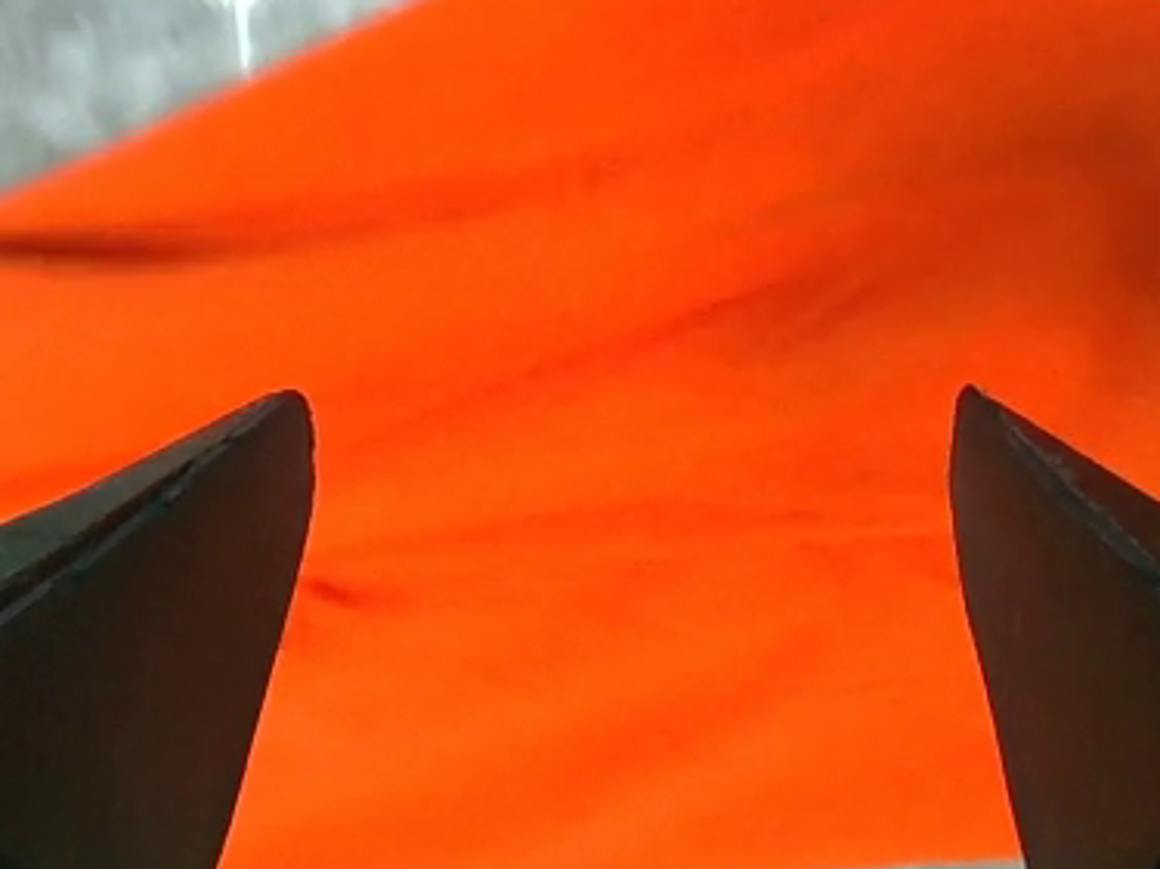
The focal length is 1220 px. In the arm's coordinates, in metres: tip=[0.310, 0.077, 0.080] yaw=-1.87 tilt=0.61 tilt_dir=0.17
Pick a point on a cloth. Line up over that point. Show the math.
Cloth: at (632, 248)
Spot straight below the gripper: (756, 259)
Gap right in the picture ~ -0.023 m
Gap up in the picture ~ -0.001 m
Picture right, in the arm's axes = (cos(yaw), sin(yaw)) = (cos(-1.87), sin(-1.87)) = (-0.295, -0.956)
Picture up, in the arm's axes = (-sin(yaw), cos(yaw)) = (0.956, -0.295)
Move = gap right * picture right + gap up * picture up = -0.023 * (-0.295, -0.956) + (-0.001) * (0.956, -0.295) = (0.006, 0.022) m
Goal = tip + move = (0.310, 0.077) + (0.006, 0.022) = (0.316, 0.099) m
Distance to move = sqrt(0.006**2 + 0.022**2) = 0.023 m
Lined up to begin with (within 0.02 m)? 0.023 >= 0.02, so no
